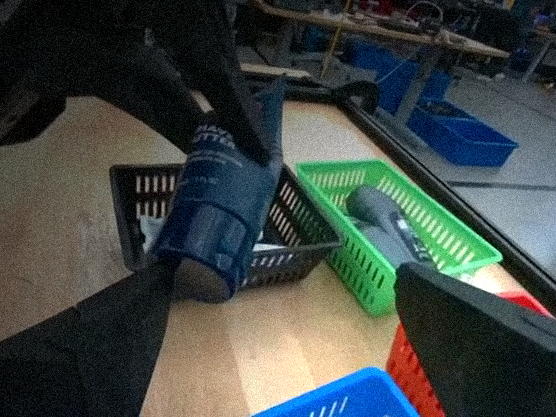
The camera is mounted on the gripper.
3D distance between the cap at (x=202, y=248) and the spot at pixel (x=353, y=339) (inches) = 8
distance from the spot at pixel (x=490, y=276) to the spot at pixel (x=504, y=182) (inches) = 114
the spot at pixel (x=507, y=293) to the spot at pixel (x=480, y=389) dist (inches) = 9
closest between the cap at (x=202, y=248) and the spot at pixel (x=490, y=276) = cap at (x=202, y=248)
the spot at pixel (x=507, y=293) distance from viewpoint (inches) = 11
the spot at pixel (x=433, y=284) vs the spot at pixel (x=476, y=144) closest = spot at pixel (x=433, y=284)
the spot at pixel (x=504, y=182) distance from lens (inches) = 114
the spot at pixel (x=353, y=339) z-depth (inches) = 11
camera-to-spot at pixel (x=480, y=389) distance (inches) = 3
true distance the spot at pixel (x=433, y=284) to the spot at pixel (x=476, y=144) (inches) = 127
